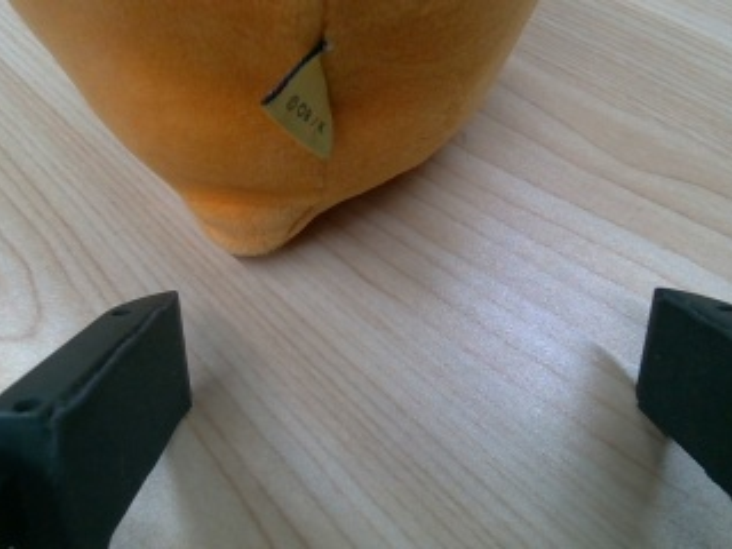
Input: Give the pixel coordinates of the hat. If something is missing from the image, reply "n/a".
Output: n/a
Input: Does this frame include the toy? Yes or no?
Output: Yes.
Input: Can the camera see the small triangular tag right now? Yes or no?
Output: Yes.
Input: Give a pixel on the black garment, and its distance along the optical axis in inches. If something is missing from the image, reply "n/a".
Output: n/a
